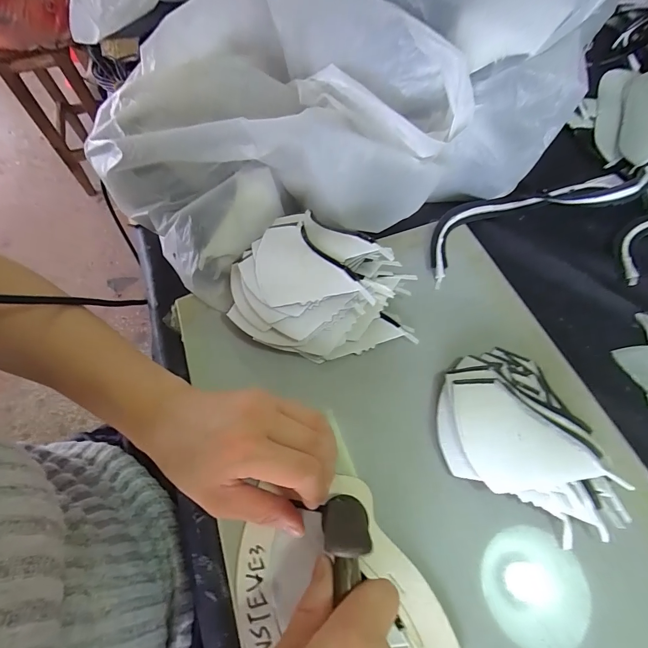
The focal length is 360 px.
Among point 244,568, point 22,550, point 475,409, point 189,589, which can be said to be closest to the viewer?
point 22,550

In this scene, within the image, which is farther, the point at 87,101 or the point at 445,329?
the point at 87,101

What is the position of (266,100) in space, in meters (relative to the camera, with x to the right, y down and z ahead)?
(-0.054, -0.213, 0.342)

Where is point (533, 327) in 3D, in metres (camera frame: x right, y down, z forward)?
(0.175, 0.003, 0.300)

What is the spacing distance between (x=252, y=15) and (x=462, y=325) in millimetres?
317

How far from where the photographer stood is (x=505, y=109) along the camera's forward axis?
305 millimetres

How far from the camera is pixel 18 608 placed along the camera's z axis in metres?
0.138

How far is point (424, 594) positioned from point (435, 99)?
0.367 metres

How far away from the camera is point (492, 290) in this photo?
1.043ft

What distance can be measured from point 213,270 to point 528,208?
33.9cm

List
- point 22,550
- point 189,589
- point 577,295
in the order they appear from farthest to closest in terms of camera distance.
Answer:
1. point 577,295
2. point 189,589
3. point 22,550

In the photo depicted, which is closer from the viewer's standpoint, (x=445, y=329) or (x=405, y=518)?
(x=405, y=518)

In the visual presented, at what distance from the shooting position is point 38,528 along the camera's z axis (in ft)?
0.509

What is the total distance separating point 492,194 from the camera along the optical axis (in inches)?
14.19

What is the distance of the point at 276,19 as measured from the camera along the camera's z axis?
0.966 ft

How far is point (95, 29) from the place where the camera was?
566 mm

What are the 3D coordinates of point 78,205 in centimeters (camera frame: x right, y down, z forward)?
(-93.1, -44.9, 136.1)

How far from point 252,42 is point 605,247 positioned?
1.287 feet

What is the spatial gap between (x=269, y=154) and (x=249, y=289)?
10.8cm

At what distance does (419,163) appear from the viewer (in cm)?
28.3

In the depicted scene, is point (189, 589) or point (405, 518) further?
point (189, 589)

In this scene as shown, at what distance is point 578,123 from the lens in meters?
0.452

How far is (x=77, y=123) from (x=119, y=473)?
5.169 ft
